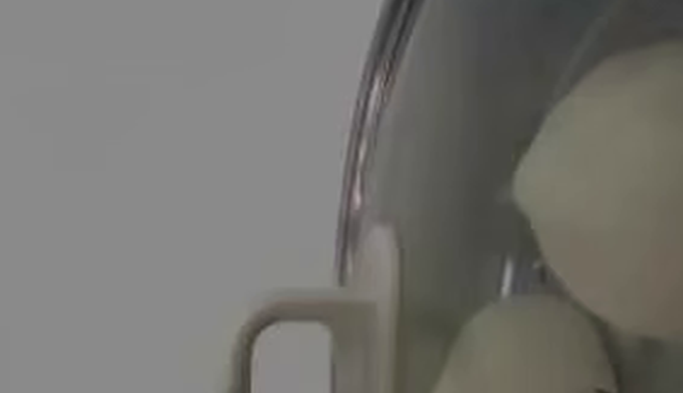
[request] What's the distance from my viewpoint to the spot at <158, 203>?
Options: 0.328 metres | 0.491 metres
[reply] 0.491 metres
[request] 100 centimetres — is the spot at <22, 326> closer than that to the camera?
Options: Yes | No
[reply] Yes
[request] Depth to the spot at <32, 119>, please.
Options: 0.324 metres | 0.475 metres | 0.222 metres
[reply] 0.475 metres
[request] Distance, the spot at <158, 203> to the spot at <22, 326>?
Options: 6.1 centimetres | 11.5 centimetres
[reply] 11.5 centimetres
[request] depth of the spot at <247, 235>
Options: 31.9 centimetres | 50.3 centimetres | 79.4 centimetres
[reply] 50.3 centimetres
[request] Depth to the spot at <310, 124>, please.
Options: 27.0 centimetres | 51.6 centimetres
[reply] 51.6 centimetres
